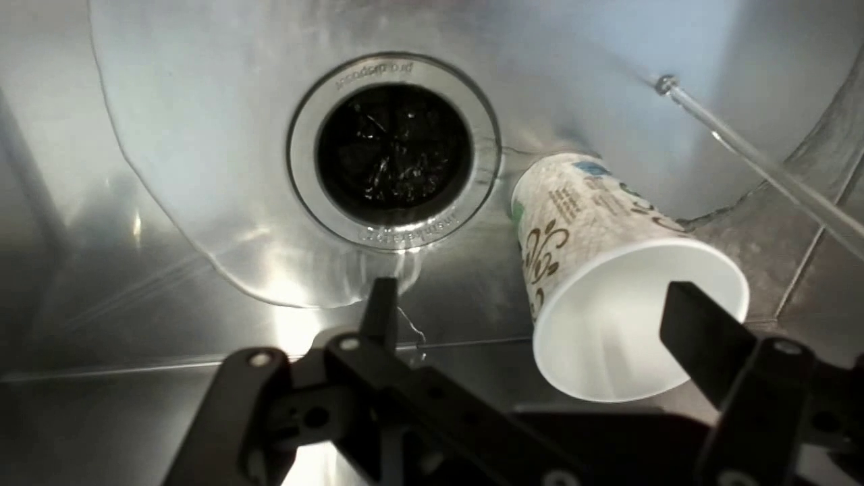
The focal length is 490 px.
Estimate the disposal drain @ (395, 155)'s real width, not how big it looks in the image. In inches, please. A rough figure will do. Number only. 5
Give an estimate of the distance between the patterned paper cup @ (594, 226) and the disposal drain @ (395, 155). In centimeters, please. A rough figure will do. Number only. 13
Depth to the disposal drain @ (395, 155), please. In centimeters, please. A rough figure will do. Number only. 29
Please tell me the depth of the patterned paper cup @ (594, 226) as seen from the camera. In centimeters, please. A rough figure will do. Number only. 20
